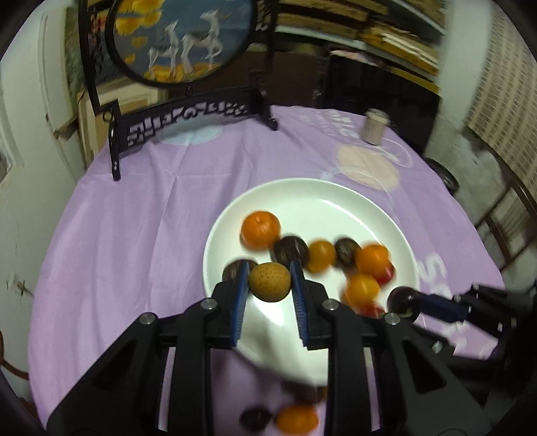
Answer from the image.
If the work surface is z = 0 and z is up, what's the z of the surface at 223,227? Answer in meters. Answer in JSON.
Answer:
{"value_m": 0.030}
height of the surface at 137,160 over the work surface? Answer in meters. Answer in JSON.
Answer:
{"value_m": 0.000}
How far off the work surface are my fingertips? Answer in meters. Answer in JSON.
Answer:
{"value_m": 0.095}
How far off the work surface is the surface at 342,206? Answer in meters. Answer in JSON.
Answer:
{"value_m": 0.015}
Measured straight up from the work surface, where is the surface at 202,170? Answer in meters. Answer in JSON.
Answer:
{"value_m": 0.000}
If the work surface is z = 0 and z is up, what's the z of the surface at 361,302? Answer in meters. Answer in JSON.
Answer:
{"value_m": 0.024}
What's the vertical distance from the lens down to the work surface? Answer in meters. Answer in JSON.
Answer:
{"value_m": 0.215}
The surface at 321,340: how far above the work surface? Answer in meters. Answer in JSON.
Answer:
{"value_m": 0.137}
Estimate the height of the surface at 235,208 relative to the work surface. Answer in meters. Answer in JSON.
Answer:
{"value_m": 0.032}
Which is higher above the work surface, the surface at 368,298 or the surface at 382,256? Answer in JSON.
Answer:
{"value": "surface at 382,256"}
